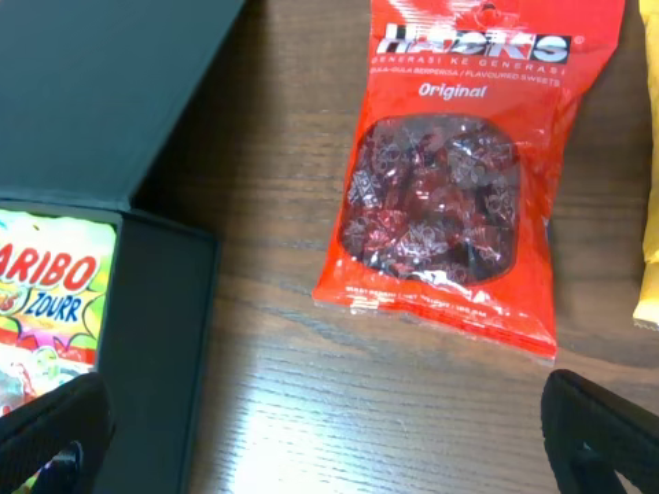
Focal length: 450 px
Is the Haribo packet located at x=14, y=323 further back in the scene than pixel x=534, y=360? Answer in JSON.

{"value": true}

Looking at this photo, what's the depth of pixel x=363, y=340 (mm)? Answer in JSON.

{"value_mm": 228}

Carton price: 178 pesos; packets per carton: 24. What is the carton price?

178 pesos

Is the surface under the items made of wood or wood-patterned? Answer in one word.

Yes

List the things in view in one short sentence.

There is a red Hacks sweet packet, a Haribo packet in a dark box, part of a yellow item, and two black gripper fingers on a wooden surface.

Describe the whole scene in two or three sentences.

A red packet of Hacks Original sweets lies on a dark wooden surface, with the edge of a yellow item at the right. On the left is a dark open box holding a colourful Haribo Zourr packet. Two black gripper fingers reach in from the bottom corners.

